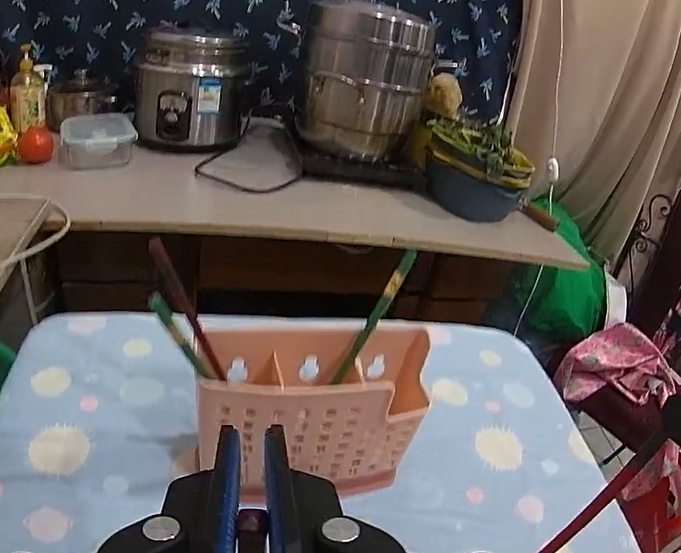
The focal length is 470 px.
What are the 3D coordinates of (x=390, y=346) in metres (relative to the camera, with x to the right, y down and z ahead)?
(0.043, 0.058, 0.390)

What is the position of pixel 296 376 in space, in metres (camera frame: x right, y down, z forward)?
(-0.035, 0.082, 0.378)

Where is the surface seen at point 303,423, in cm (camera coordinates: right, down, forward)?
(-2.5, 10.6, 32.4)

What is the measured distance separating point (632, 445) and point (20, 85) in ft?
5.781

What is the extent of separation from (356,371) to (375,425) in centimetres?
4.8

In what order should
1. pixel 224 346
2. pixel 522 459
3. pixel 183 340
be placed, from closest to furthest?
1. pixel 183 340
2. pixel 224 346
3. pixel 522 459

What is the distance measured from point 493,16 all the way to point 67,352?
1305mm

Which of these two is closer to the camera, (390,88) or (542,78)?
(390,88)

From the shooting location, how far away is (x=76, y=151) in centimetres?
76.1

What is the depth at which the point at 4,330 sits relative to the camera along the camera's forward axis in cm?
66.6

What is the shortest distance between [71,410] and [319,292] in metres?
0.700

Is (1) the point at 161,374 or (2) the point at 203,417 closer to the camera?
(2) the point at 203,417

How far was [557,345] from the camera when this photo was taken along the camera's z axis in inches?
46.04

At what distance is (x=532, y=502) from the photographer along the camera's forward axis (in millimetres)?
421

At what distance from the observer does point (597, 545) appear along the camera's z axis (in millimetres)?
384

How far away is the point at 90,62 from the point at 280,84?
1.717 ft

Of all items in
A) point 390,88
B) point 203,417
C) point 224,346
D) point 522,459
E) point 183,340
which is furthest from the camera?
point 390,88

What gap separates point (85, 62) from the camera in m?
1.021

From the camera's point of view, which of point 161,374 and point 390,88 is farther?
point 390,88

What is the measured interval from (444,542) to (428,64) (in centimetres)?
85.8

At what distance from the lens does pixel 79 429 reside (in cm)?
38.1

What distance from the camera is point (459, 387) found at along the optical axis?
554 mm

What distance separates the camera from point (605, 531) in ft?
1.316
